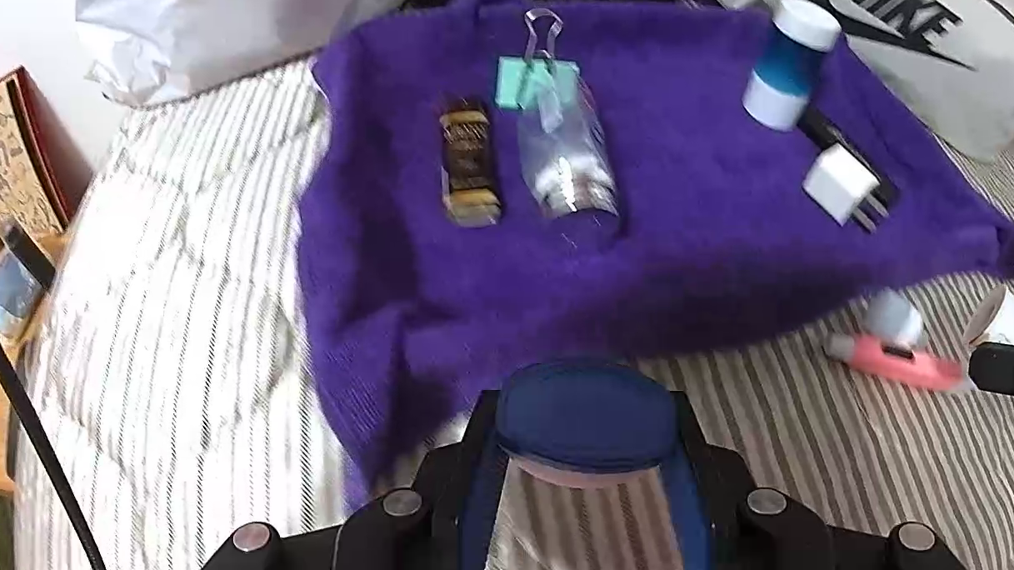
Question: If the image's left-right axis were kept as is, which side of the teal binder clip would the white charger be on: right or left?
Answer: right

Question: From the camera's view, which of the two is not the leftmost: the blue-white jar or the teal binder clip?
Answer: the blue-white jar

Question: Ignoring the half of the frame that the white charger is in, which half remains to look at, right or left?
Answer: left

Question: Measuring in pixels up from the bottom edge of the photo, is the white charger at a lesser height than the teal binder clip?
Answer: yes

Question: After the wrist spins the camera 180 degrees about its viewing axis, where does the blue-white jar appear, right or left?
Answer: left

